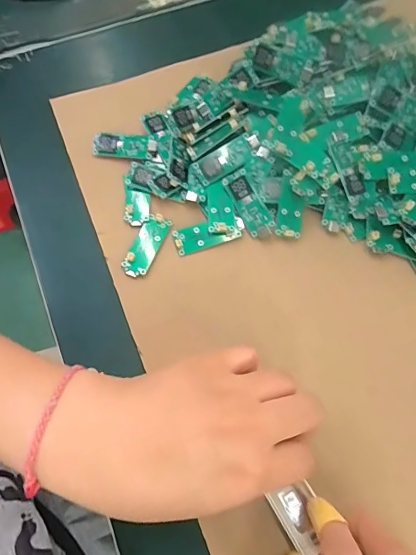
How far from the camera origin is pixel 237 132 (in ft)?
0.992

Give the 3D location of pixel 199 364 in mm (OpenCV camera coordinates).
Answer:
(-4, 44, 204)

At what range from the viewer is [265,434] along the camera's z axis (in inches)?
7.29

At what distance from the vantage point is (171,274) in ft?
0.969

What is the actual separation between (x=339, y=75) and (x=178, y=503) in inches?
11.23

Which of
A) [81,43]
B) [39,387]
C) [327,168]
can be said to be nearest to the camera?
[39,387]

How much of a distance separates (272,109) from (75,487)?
26.8cm

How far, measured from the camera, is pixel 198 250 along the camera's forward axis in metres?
0.295

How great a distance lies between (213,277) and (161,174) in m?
0.089

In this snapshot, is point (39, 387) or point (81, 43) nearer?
point (39, 387)

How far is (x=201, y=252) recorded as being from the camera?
0.295 m

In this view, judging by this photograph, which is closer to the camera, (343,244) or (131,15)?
(343,244)

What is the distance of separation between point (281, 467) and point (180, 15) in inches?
15.98

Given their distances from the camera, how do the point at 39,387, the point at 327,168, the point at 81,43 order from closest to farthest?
1. the point at 39,387
2. the point at 327,168
3. the point at 81,43

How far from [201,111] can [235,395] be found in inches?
9.05

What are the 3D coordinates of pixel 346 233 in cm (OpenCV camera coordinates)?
(10.2, -3.3, 29.9)

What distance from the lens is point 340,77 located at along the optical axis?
288 millimetres

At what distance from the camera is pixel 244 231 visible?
0.975ft

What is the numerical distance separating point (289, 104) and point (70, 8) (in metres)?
0.243

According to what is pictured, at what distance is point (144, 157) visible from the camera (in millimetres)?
316

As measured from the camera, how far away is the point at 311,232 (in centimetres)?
29.8

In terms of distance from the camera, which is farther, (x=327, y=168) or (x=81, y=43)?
(x=81, y=43)

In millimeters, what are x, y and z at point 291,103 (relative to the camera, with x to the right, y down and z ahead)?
(61, -127, 294)
